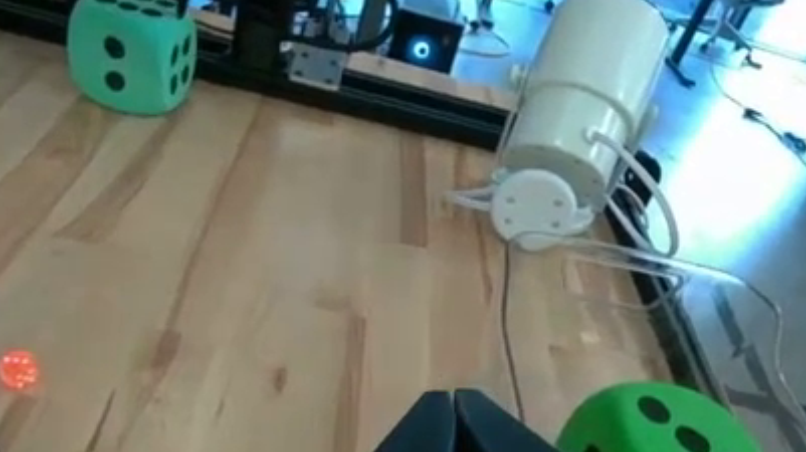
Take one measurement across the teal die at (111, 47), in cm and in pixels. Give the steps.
Real size ≈ 9.8 cm
Endpoints: (67, 44), (193, 55)
Size in the image = √((193 − 67)² + (55 − 44)²) = 126 px
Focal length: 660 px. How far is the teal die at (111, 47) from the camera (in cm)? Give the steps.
Distance from the camera = focal length × real size / size in the image = 660 × 9.8 / 126 = 51.3 cm
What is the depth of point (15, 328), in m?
0.355
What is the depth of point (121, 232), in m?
0.439
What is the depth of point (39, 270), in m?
0.394
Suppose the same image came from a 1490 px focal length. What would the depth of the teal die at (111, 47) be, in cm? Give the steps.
Distance from the camera = focal length × real size / size in the image = 1490 × 9.8 / 126 = 115.9 cm
